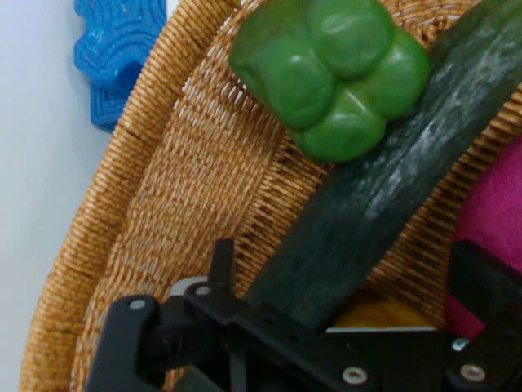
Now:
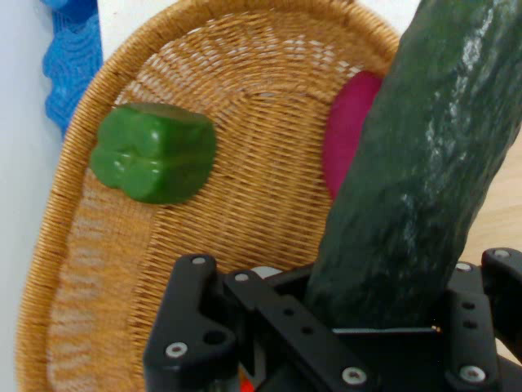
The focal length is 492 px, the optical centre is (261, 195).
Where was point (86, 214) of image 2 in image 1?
[161, 170]
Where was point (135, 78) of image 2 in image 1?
out of view
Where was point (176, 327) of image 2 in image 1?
on the gripper
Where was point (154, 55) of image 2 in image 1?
out of view
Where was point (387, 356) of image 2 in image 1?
on the gripper
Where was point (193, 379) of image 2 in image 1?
on the gripper
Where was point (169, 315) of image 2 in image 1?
on the gripper
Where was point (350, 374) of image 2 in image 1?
on the gripper
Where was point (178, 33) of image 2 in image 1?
out of view
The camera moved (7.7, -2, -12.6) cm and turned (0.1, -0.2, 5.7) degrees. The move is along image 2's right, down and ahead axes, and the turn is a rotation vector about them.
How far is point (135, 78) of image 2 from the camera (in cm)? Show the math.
Match in image 1: out of view, so can't triangulate
Depth: about 33.4 cm
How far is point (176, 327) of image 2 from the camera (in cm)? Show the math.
Match in image 1: it moves with the camera, so can't triangulate
Depth: about 12.0 cm
